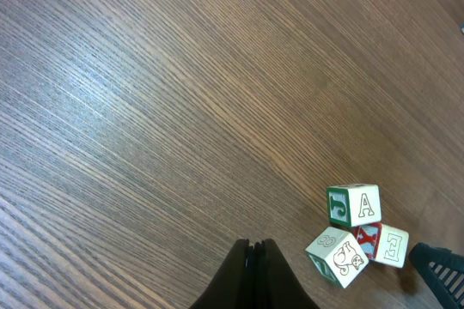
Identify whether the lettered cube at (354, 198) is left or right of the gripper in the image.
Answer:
My answer: right.
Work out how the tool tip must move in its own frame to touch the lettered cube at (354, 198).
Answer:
Shift 2.9 inches to the right, 2.1 inches down and 4.2 inches forward.
